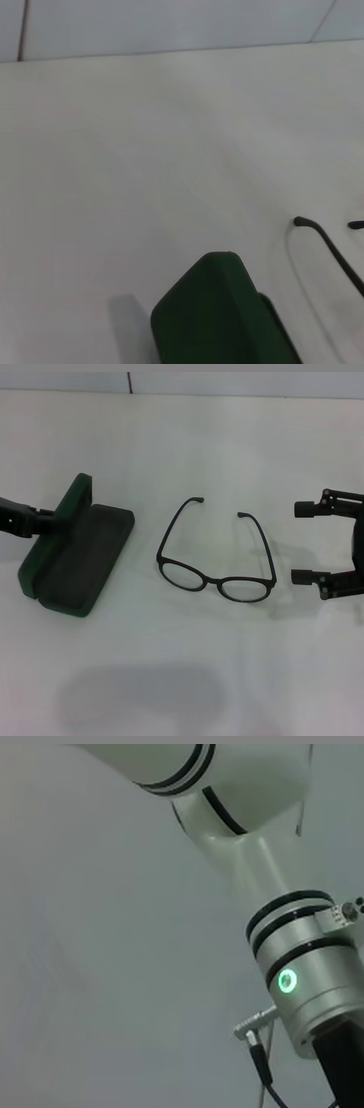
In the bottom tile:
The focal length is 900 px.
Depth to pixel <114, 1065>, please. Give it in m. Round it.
around 0.69m
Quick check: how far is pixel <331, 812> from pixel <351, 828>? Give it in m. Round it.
around 0.02m
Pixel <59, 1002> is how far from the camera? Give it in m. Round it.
around 0.69m
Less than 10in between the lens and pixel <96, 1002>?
nope
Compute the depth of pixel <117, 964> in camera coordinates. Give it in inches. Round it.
around 27in
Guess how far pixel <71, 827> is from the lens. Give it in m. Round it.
around 0.68m
